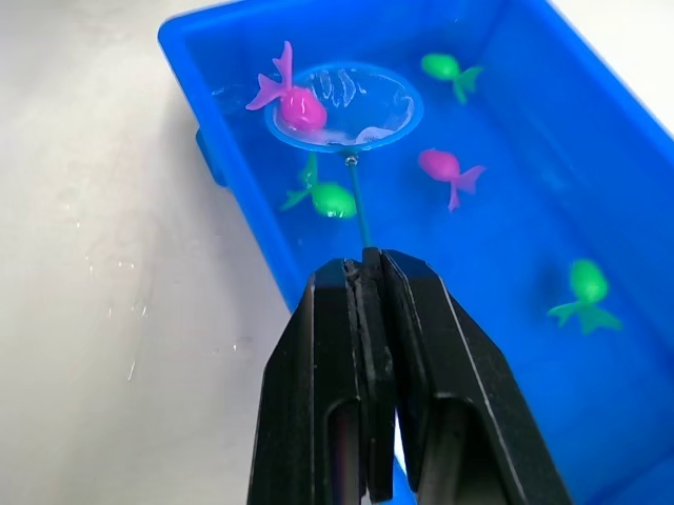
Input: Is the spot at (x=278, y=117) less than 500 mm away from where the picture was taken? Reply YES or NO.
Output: YES
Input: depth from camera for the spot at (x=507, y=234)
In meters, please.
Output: Looks like 0.225 m.
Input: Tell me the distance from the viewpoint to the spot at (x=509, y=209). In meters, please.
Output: The spot at (x=509, y=209) sits about 0.231 m away.
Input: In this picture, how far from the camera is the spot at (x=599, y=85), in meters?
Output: The camera is 0.201 m from the spot at (x=599, y=85).
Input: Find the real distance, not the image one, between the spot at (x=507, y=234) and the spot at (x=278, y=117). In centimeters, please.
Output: Around 13.6 cm, point to point.
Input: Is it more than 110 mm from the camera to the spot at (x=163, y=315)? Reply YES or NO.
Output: YES
